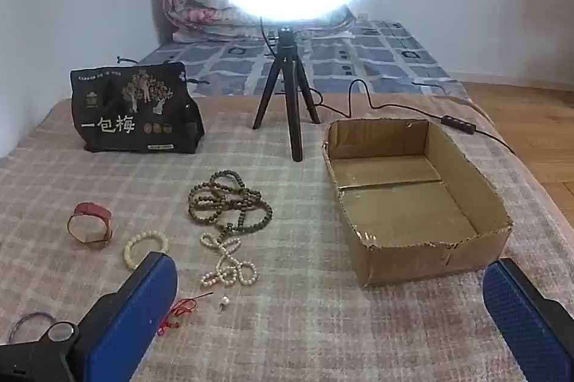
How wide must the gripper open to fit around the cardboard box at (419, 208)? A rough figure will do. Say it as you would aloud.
Eighteen centimetres.
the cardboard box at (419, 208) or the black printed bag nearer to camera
The cardboard box.
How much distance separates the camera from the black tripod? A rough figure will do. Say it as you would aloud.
Fifty-six centimetres.
